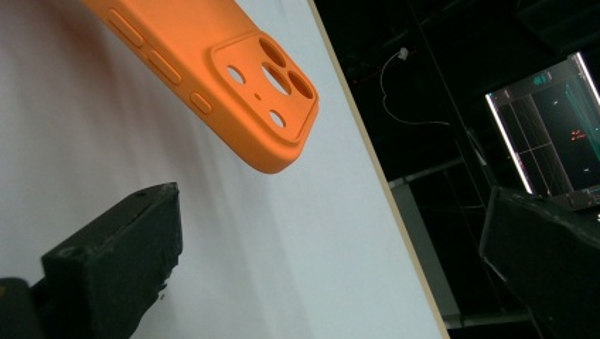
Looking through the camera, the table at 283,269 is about 19.7 centimetres away.
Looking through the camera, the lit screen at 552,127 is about 109.6 centimetres away.
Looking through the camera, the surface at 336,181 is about 30.2 centimetres away.
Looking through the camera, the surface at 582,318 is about 6.4 centimetres away.
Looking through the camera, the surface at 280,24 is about 33.8 centimetres away.
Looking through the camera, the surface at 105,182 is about 13.1 centimetres away.
